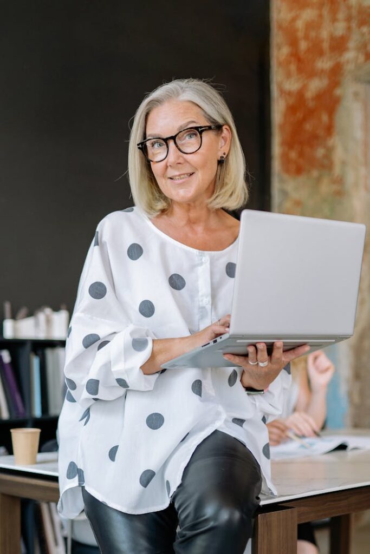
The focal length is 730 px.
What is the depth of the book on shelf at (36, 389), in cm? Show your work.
Endpoints: (35, 354), (36, 417)
Real size ≈ 31.0 cm
Apparent size = √((36 - 35)² + (417 - 354)²) = 63 px
Distance = focal length × real size / apparent size = 730 × 31.0 / 63 = 359.2 cm
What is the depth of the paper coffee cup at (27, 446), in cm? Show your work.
Endpoints: (25, 428), (25, 465)
Real size ≈ 10.1 cm
Apparent size = 465 - 428 = 37 px
Distance = focal length × real size / apparent size = 730 × 10.1 / 37 = 199.3 cm
